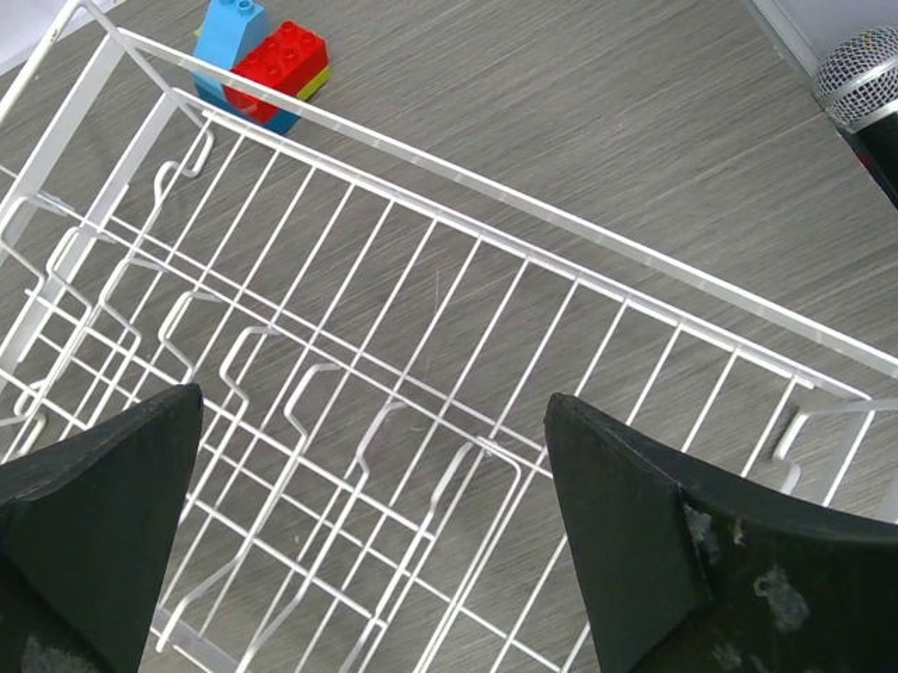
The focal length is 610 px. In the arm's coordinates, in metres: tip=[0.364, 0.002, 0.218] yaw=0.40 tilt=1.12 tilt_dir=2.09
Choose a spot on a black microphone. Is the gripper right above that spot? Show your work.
Black microphone: at (879, 104)
Where the gripper would land: (458, 447)
Gap right in the picture ≈ 0.226 m
Gap up in the picture ≈ 0.175 m
Picture right, in the arm's axes = (cos(yaw), sin(yaw)) = (cos(0.40), sin(0.40)) = (0.921, 0.389)
Picture up, in the arm's axes = (-sin(yaw), cos(yaw)) = (-0.389, 0.921)
Move = gap right × picture right + gap up × picture up = 0.226 × (0.921, 0.389) + 0.175 × (-0.389, 0.921) = (0.140, 0.249) m
Goal = tip + move = (0.364, 0.002) + (0.140, 0.249) = (0.504, 0.251) m
Length of the move = √(0.140² + 0.249²) = 0.286 m
Lined up (within 0.02 m)? 0.286 ≥ 0.02, so no
